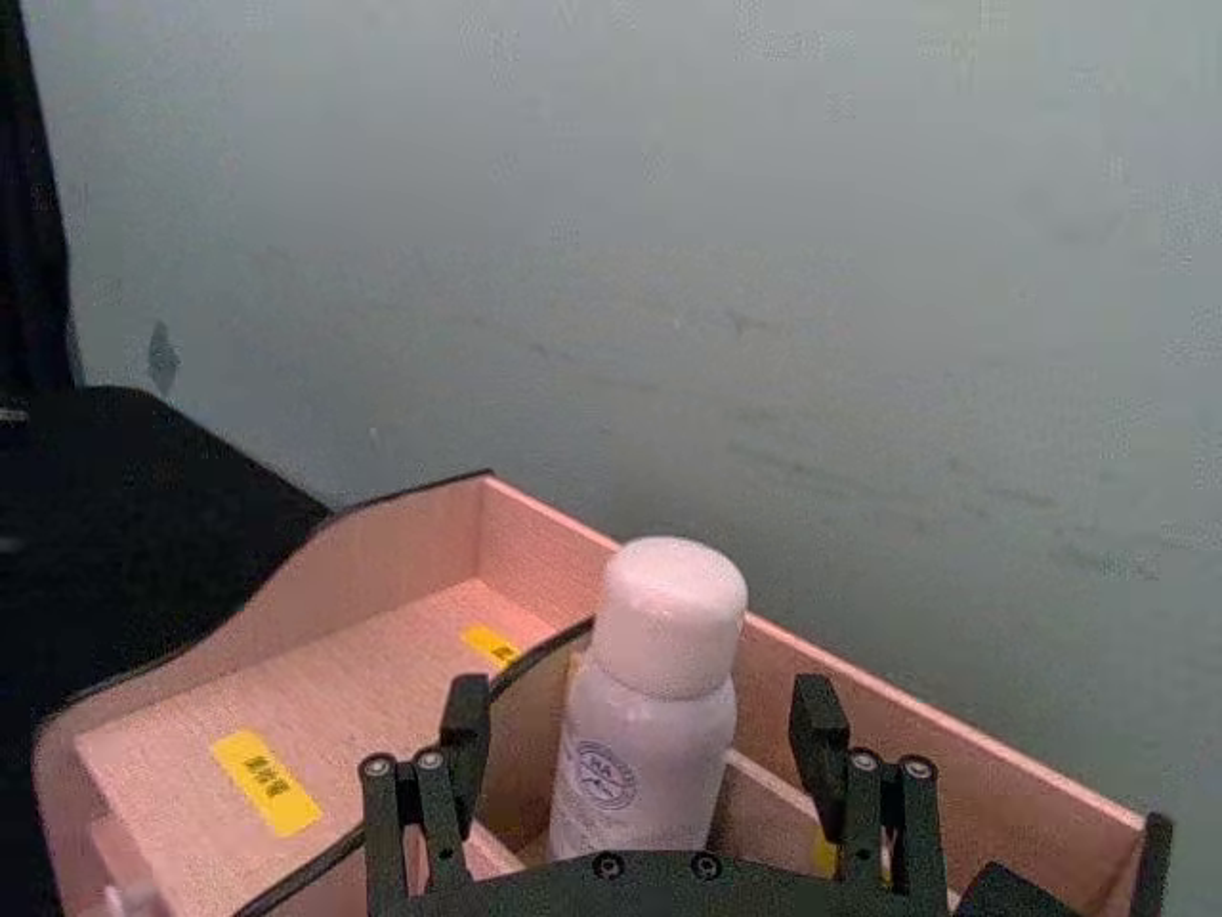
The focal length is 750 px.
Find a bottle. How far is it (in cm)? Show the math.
Location: (652, 711)
Opposite edges: (570, 692), (735, 714)
Size in the image = √((735 − 570)² + (714 − 692)²) = 166 px
Real size ≈ 4.2 cm
Distance from the camera = focal length × real size ÷ size in the image = 750 × 4.2 ÷ 166 = 19.0 cm
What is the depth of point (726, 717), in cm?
18.8
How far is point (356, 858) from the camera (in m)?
0.206
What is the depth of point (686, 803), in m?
0.188
